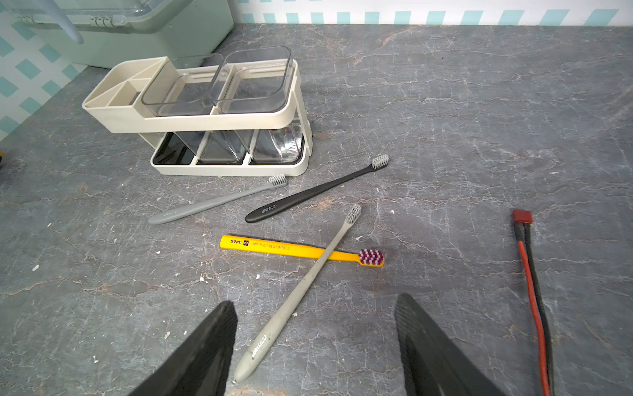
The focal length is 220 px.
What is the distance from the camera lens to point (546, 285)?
0.635ft

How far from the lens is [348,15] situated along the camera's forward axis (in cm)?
48.0

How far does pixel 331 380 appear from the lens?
0.186 metres

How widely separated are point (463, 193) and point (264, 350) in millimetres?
253

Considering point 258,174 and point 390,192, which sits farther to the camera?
point 258,174

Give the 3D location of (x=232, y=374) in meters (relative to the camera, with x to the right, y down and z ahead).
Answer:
(-0.070, 0.153, 0.198)

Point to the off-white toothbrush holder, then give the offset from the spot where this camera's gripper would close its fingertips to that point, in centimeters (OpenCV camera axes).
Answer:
(205, 118), offset (-10.7, -11.9, 12.9)

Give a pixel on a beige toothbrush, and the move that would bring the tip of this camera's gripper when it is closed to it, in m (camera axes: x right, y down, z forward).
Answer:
[307,283], offset (-0.004, 0.033, 0.120)

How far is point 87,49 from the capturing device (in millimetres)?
481

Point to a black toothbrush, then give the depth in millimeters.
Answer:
[315, 192], 271 millimeters

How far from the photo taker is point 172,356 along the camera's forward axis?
0.219 ft

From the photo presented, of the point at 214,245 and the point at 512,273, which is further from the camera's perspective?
the point at 214,245

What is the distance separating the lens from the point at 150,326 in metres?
0.228

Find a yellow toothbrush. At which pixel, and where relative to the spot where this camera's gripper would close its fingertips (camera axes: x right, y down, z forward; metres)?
[274,248], offset (-0.040, 0.006, 0.144)

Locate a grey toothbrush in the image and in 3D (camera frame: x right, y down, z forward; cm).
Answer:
[219, 202], at (-11.9, 1.3, 28.5)

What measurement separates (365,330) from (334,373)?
4.2 centimetres

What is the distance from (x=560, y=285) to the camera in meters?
0.192

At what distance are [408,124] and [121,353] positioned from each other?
408 millimetres

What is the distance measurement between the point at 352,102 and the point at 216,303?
1.007 ft

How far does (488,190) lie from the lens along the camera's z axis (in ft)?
0.795

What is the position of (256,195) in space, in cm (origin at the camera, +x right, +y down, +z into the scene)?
(-7.1, 0.5, 28.7)

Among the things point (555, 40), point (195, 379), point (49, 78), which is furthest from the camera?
point (49, 78)

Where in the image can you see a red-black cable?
[528,274]
